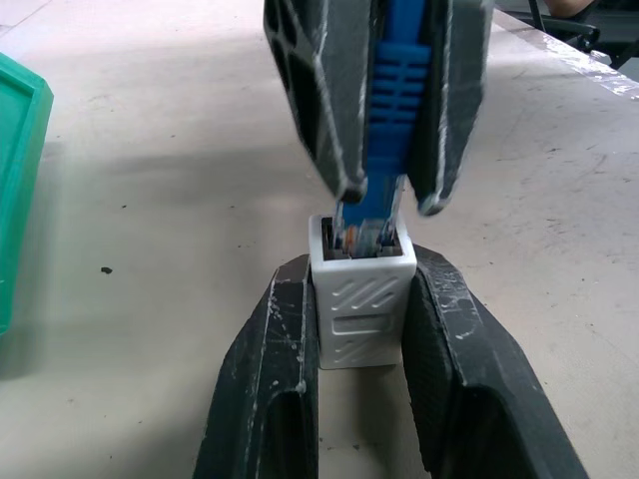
Measured from the camera, the coupler at 361,291 is 3 inches away.
As the crow flies, the spot at pixel 405,425 to the spot at pixel 244,300 is 2 inches.
Going straight from the coupler at 361,291 to the spot at pixel 197,203 covers 3 inches.
The spot at pixel 405,425 is at a depth of 3 inches.
The spot at pixel 503,310 lies at roughly 4 inches from the camera.
From where the picture was taken, the spot at pixel 339,458 is about 3 inches away.
Along the camera's viewing axis, the spot at pixel 197,203 is 5 inches out.
